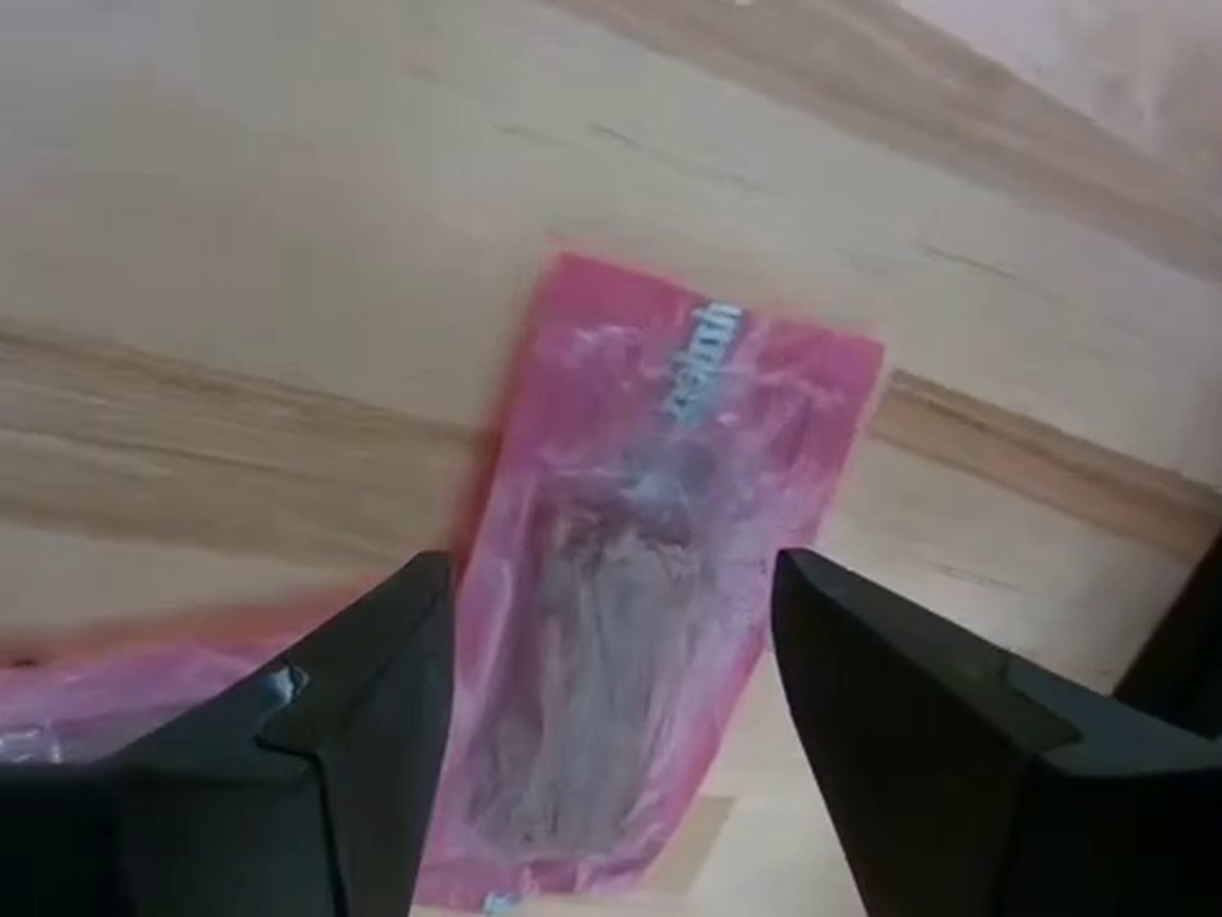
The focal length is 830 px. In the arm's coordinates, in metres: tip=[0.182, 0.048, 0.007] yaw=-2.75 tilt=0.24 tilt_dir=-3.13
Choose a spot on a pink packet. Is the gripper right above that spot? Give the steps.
Pink packet: at (637, 612)
Going straight down, the gripper lands at: (598, 516)
Error right in the picture ≈ 0.007 m
Error up in the picture ≈ -0.018 m
Picture right, in the arm's axes = (cos(yaw), sin(yaw)) = (cos(-2.75), sin(-2.75)) = (-0.924, -0.382)
Picture up, in the arm's axes = (-sin(yaw), cos(yaw)) = (0.382, -0.924)
Move = error right × picture right + error up × picture up = 0.007 × (-0.924, -0.382) + (-0.018) × (0.382, -0.924) = (-0.013, 0.014) m
Goal = tip + move = (0.182, 0.048) + (-0.013, 0.014) = (0.169, 0.062) m
Distance to move = √((-0.013)² + 0.014²) = 0.019 m
Lined up (within 0.02 m)? 0.019 < 0.02, so yes
